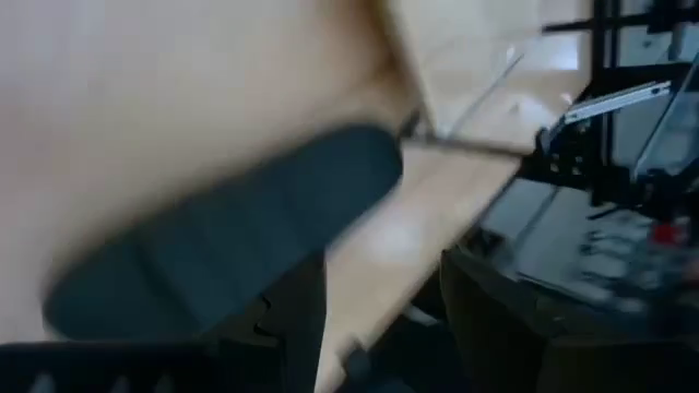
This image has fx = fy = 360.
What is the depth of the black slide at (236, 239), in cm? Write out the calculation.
True span ≈ 25.9 cm
Edge pixels: (66, 337), (397, 148)
Apparent span = √((397 - 66)² + (337 - 148)²) = 381 px
Depth = focal length · true span / apparent span = 360 · 25.9 / 381 = 24.5 cm
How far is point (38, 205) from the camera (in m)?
0.17
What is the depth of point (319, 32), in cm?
25.3
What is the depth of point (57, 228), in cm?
18.1
